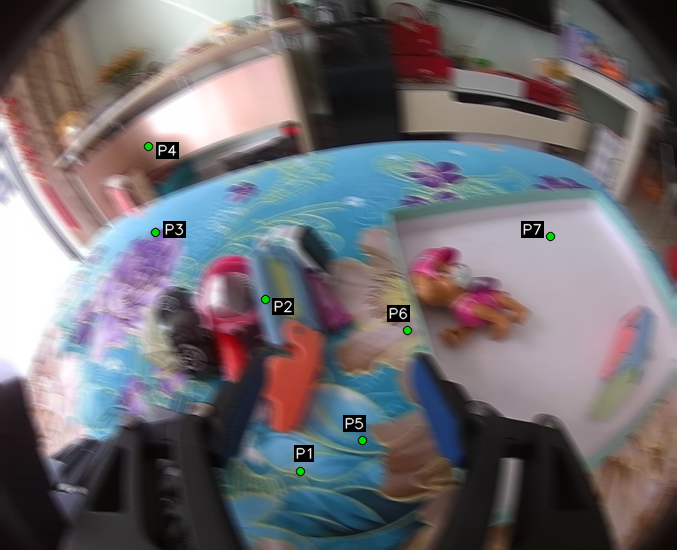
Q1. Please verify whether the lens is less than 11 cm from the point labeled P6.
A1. nope

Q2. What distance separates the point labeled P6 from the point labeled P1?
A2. ~11.9 cm

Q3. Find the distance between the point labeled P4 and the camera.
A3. ~109.8 cm

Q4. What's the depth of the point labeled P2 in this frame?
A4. ~16.8 cm

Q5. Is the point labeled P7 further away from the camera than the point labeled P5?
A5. yep

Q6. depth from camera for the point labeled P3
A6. ~32.5 cm

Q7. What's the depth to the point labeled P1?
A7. ~12.9 cm

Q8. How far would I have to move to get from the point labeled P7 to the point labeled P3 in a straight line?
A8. ~51.8 cm

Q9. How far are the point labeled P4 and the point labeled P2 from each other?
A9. ~170.8 cm

